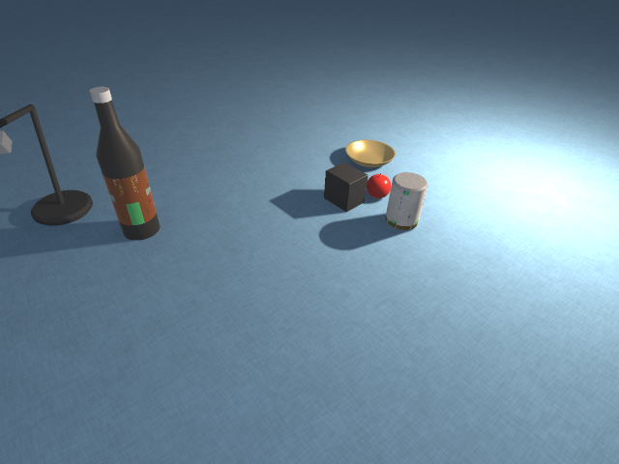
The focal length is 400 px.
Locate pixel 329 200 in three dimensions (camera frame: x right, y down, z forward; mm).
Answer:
(48, -76, 960)

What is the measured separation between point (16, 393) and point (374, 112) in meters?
1.226

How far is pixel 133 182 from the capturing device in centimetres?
75.3

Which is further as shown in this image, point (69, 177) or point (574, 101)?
point (574, 101)

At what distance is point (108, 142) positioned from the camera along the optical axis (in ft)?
2.307

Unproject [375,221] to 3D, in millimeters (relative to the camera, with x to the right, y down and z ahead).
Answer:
(151, -23, 907)

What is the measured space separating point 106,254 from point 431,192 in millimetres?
758

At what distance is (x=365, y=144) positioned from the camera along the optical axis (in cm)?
115.2

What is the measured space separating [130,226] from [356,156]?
2.056ft

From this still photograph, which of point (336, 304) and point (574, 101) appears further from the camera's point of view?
point (574, 101)

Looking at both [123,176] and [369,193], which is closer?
[123,176]

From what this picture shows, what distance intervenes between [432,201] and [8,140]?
33.32 inches

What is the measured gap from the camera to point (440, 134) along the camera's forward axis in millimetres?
1267

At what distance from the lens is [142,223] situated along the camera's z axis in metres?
0.811

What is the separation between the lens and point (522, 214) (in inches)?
37.36

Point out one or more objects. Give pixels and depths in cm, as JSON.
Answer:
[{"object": "box", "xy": [345, 187], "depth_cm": 89.5}, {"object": "can", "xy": [405, 200], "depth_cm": 83.2}, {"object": "bottle", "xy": [124, 172], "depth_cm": 73.2}, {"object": "bowl", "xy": [370, 153], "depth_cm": 114.7}]

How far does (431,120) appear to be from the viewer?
1.352 m

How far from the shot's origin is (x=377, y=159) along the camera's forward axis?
1.124 metres
